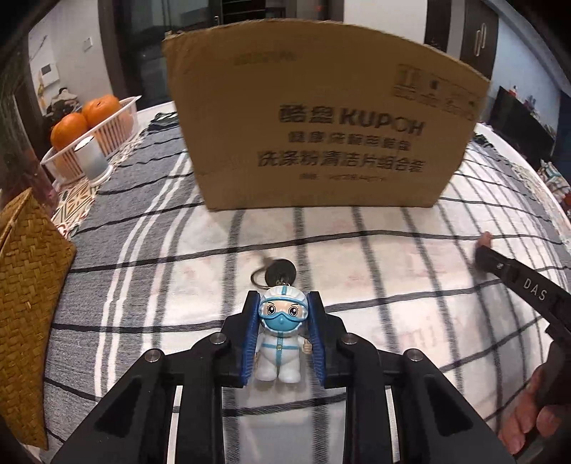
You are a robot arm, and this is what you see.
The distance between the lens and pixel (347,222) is 179 millimeters.
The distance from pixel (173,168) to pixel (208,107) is 156 millimeters.
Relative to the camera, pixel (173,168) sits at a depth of 237 millimeters.
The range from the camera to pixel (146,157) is 263 millimeters.
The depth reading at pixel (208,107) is 109 millimeters.
